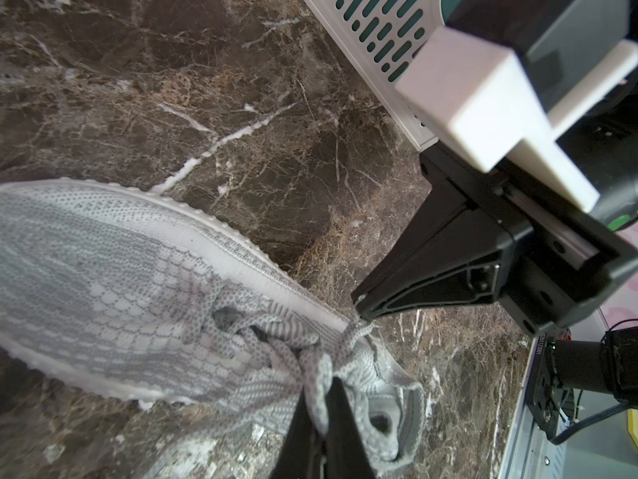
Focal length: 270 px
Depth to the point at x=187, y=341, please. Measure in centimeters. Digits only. 12.6
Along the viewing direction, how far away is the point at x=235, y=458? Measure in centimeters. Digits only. 16.1
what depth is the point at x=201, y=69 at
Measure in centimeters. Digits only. 19.9
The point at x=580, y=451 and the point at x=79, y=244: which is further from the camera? point at x=580, y=451
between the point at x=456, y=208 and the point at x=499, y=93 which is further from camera point at x=456, y=208
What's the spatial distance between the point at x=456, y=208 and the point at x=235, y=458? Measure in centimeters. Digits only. 18.3
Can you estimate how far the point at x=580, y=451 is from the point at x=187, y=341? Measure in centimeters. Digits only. 59.6
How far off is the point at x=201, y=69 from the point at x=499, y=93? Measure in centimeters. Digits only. 20.5
